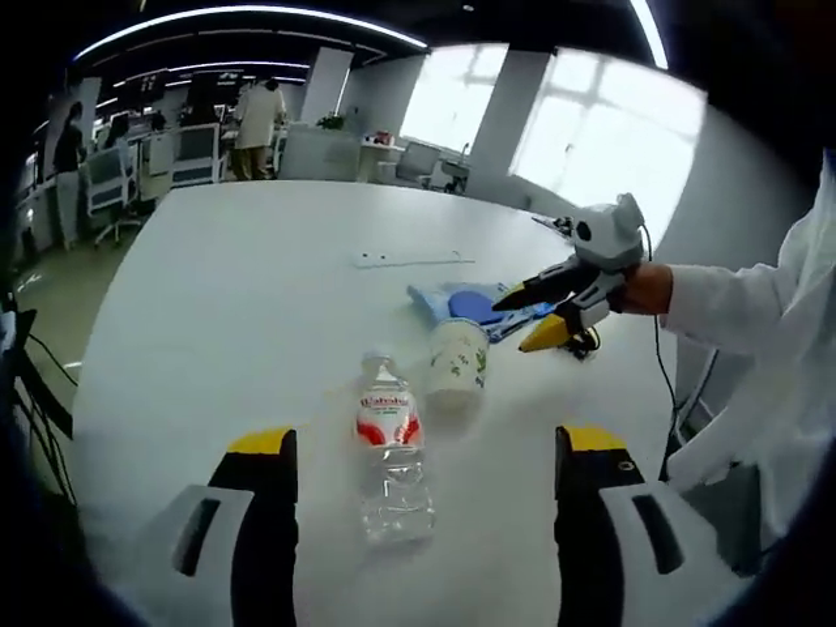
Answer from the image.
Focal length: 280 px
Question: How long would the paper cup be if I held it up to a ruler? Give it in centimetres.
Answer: about 9.4cm

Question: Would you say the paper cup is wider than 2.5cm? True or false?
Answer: true

